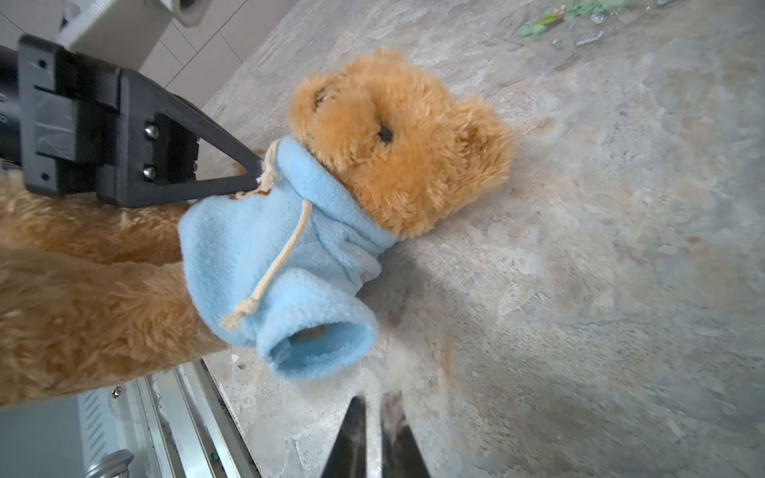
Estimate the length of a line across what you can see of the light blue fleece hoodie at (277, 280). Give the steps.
Actual size ~ 10.1 cm
Opposite edges: (221, 338), (355, 202)
Apparent size = sqrt((355 - 221)**2 + (338 - 202)**2) = 191 px
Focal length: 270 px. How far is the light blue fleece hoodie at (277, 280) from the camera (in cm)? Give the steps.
Distance from the camera = focal length * actual size / apparent size = 270 * 10.1 / 191 = 14.3 cm
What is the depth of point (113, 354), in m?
0.14
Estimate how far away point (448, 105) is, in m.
0.16
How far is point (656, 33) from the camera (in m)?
0.20
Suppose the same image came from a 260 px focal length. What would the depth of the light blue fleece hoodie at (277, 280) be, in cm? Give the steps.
Distance from the camera = focal length * actual size / apparent size = 260 * 10.1 / 191 = 13.7 cm
